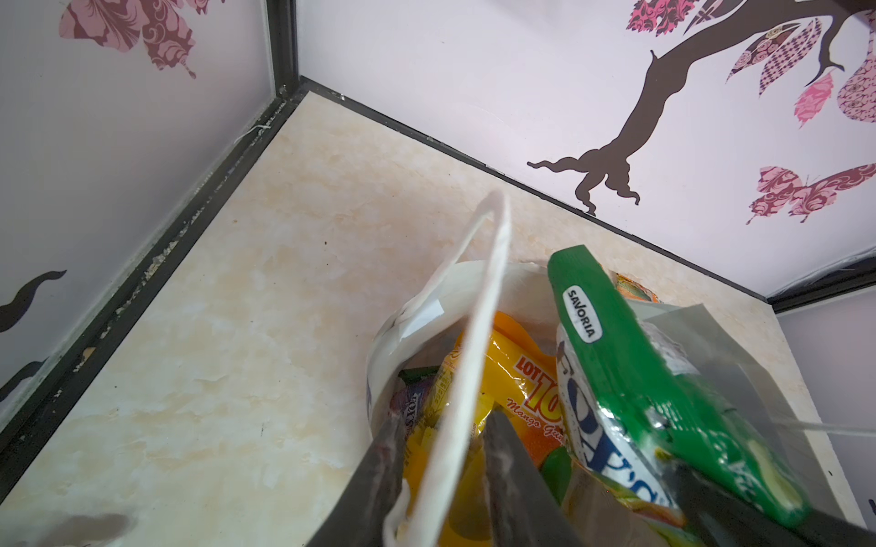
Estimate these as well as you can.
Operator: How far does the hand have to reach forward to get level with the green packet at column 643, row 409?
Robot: 0.017 m
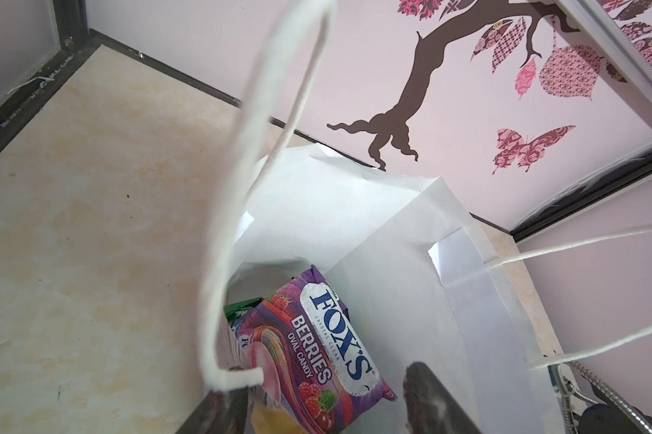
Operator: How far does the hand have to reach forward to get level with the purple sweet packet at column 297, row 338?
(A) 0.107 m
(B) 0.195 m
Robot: A
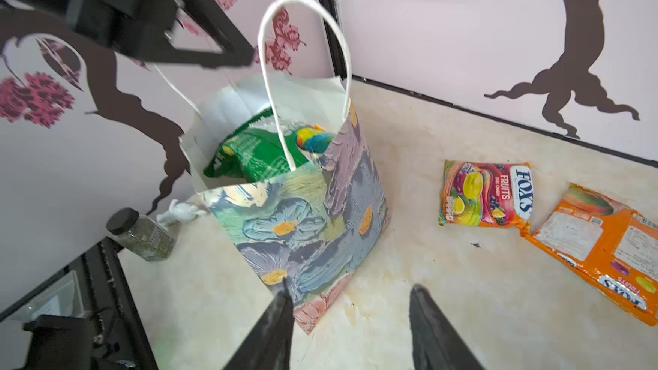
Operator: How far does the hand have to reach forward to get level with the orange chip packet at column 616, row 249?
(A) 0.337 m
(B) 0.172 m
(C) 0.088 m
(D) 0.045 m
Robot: B
